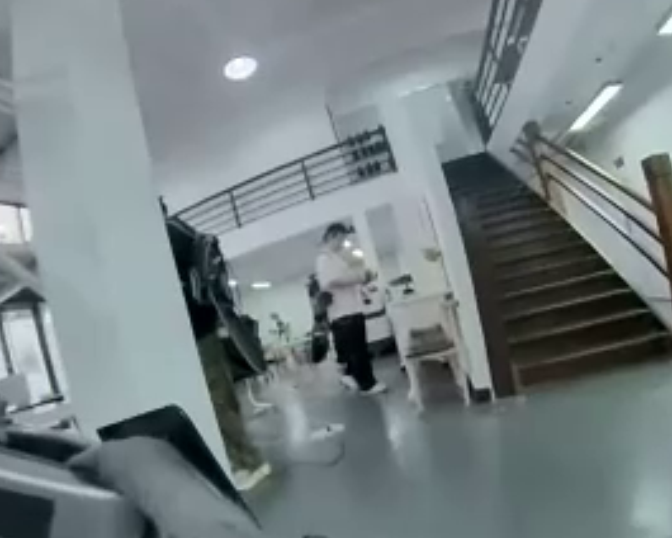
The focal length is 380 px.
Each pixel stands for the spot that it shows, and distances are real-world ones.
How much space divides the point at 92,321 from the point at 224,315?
4.092 feet

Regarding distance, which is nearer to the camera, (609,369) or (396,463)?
(396,463)

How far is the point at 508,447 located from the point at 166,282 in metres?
1.59

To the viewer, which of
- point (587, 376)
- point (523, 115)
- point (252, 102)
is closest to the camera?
point (587, 376)

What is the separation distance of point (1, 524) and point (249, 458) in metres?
1.98

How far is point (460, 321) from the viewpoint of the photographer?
243.9cm

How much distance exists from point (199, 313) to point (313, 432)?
1228 millimetres

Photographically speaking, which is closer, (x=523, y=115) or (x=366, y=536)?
(x=366, y=536)

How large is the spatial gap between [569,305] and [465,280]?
3.415 ft

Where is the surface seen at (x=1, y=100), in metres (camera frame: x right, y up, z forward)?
(-0.862, 0.513, 0.793)

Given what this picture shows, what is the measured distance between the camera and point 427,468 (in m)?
1.56

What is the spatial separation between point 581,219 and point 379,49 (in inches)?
177.57

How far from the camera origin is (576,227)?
371.1 cm

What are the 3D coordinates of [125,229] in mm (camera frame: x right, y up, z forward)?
(-452, 102, 767)

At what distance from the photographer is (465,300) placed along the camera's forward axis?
2407 mm

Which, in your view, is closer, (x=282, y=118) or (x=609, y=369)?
(x=609, y=369)

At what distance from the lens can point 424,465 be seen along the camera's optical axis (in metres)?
1.59

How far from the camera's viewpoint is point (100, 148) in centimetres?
75.7

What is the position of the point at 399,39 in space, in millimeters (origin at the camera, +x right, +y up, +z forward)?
(1145, 3899, 6378)

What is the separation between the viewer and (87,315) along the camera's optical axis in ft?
2.21

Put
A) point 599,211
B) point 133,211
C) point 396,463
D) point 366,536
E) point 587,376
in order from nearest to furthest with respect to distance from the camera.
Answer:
point 133,211 → point 366,536 → point 396,463 → point 587,376 → point 599,211

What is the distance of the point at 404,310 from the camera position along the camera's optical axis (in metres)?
2.73

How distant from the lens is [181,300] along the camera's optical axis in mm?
883
